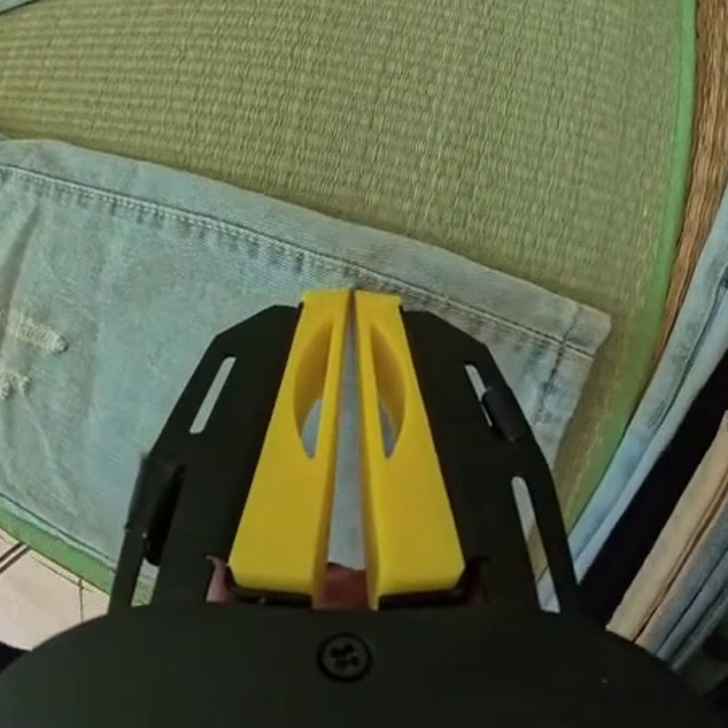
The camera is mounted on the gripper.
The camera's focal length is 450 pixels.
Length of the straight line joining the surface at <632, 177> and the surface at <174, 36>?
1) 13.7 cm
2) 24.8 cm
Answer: 2
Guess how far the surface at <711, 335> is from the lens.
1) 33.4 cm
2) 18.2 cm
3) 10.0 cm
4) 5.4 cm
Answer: 2
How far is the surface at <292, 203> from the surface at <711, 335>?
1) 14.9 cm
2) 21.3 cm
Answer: 2
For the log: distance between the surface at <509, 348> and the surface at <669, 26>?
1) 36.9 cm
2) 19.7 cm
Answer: 2
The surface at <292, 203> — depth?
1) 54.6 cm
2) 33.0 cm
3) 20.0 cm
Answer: 3
